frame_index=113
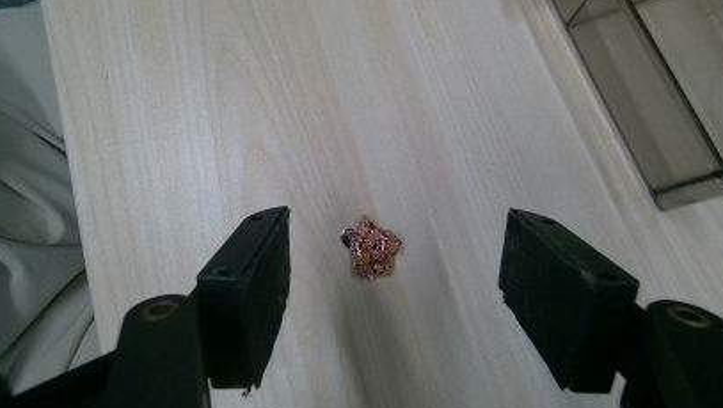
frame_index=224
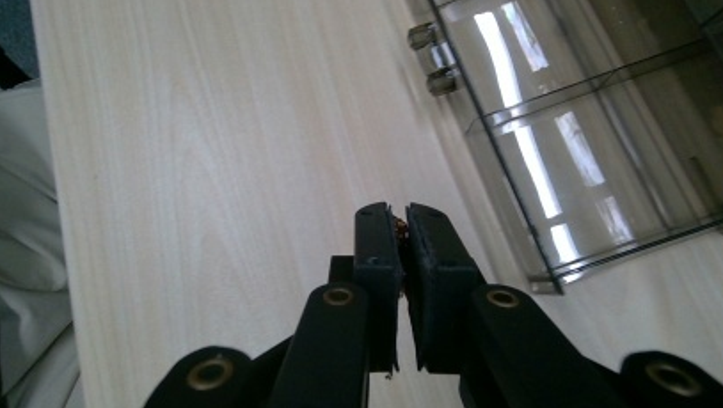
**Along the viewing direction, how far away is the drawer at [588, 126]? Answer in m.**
0.186 metres

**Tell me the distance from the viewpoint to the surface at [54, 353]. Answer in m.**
0.264 metres

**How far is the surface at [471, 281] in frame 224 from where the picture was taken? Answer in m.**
0.071 metres

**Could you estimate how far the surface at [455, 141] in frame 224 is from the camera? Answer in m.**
0.187 metres

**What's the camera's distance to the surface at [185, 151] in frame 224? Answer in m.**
0.191 metres

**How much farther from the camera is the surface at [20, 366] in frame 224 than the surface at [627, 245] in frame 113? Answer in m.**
0.115 metres

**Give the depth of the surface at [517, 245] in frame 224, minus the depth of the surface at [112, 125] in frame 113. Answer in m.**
0.028 metres

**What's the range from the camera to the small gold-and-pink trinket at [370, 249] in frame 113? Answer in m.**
0.136 metres

